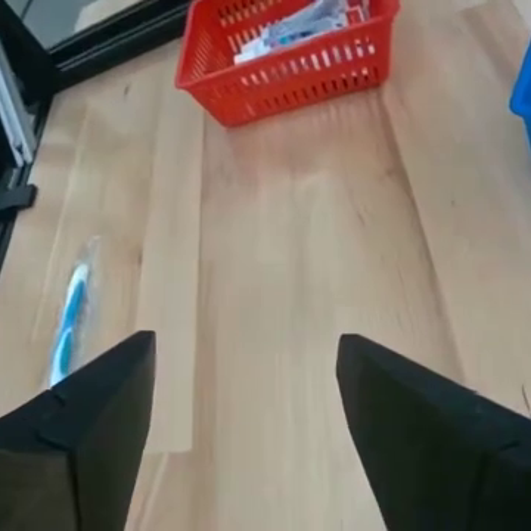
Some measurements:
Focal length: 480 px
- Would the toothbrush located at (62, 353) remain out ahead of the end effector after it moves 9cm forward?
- yes
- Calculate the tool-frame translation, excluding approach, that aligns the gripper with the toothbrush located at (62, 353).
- You'd move 11.3cm to the left and 11.3cm down.
